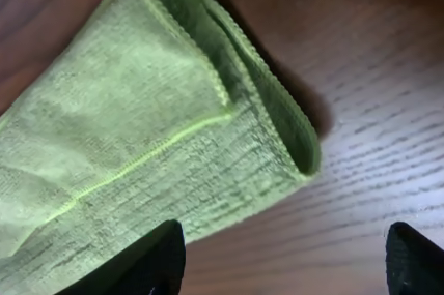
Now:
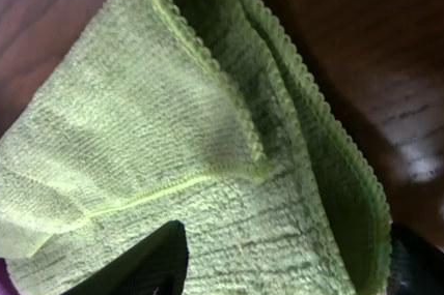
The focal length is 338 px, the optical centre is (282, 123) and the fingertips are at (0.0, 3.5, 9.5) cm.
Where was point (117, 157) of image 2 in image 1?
[107, 134]
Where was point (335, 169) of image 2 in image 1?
[276, 110]
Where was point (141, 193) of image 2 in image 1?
[130, 160]
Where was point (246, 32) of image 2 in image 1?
[208, 22]
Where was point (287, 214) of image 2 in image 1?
[252, 135]
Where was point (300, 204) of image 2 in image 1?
[259, 127]
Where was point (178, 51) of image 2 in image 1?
[167, 36]
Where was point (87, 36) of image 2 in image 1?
[92, 34]
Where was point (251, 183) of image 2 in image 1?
[222, 126]
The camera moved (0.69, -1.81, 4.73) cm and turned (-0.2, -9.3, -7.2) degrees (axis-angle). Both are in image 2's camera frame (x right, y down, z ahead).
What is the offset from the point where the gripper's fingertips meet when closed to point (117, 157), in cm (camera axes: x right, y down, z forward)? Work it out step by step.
Same point in image 1: (107, 134)
Lens distortion: small
Without the rotation = (107, 134) rotated by (0.2, 9.3, 7.2) degrees = (172, 115)
Shift in x = 172 - 117 = 55 px
Pixels from centre = 172 - 282 = -110 px
Depth = (focal length * move right - pixels from centre * move ahead) / shift = (338 * 0.69 - (-110) * 4.73) / 55 = (233.22 - (-520.3)) / 55 = 753.52 / 55 = 13.7 cm
Right of the camera = (x - centre x) * depth / focal length = (117 - 282) * 13.7 / 338 = -6.7 cm
Down from the camera = (y - centre y) * depth / focal length = (157 - 123) * 13.7 / 338 = 1.4 cm
From the fingertips = (right, down, depth) - fingertips = (-6.7, 1.4, 13.7) - (0.0, 3.5, 9.5) = (-6.7, -2.1, 4.2) cm
Would closing now pinch that exact spot? no
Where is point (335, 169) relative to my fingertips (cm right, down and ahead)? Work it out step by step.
Same point in image 1: (276, 110)
Lens distortion: small
Without the rotation = (276, 110) rotated by (0.2, 9.3, 7.2) degrees = (333, 111)
Shift in y = 111 - 169 = -58 px
Pixels from centre = 111 - 123 = -12 px
Depth = (focal length * move down - pixels from centre * move ahead) / shift = (338 * (-1.81) - (-12) * 4.73) / (-58) = (-611.78 - (-56.76)) / (-58) = -555.02 / (-58) = 9.6 cm
Right of the camera = (x - centre x) * depth / focal length = (335 - 282) * 9.6 / 338 = 1.5 cm
Down from the camera = (y - centre y) * depth / focal length = (169 - 123) * 9.6 / 338 = 1.3 cm
From the fingertips = (right, down, depth) - fingertips = (1.5, 1.3, 9.6) - (0.0, 3.5, 9.5) = (1.5, -2.2, 0.1) cm
Would closing now pinch that exact spot? no
